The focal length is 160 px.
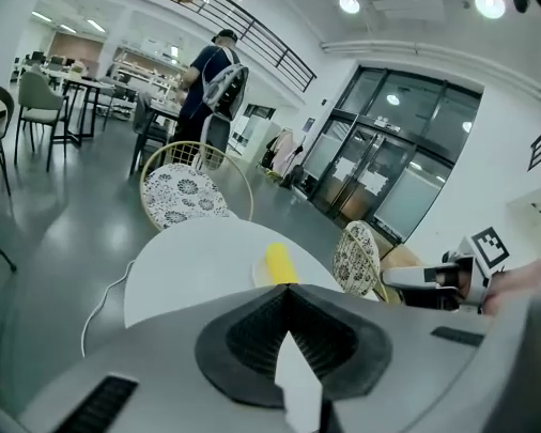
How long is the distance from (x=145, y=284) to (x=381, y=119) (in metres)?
4.73

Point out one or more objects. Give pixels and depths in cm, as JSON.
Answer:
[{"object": "corn", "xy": [279, 263], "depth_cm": 35.3}]

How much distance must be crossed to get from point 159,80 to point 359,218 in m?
5.57

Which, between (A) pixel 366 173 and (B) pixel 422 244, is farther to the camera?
(A) pixel 366 173

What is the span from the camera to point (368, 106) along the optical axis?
324.8cm

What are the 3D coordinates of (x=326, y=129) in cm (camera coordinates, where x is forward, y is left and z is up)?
(410.1, -158.4, 248.5)

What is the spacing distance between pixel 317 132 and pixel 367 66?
263.8cm

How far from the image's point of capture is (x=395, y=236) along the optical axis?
8.990ft

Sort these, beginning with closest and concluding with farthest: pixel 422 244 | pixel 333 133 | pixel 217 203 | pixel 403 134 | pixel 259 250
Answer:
1. pixel 259 250
2. pixel 217 203
3. pixel 422 244
4. pixel 403 134
5. pixel 333 133

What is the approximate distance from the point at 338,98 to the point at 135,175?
5.03m

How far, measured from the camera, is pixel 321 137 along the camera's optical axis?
420.1cm

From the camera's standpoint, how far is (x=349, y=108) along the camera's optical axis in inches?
143.01

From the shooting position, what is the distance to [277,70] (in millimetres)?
3514

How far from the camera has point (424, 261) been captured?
2.11 m

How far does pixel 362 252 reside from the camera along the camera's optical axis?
2.118 ft

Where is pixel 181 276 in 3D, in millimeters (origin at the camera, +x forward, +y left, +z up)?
(254, 152, -103)

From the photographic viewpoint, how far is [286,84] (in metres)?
3.87

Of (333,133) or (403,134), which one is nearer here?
(403,134)
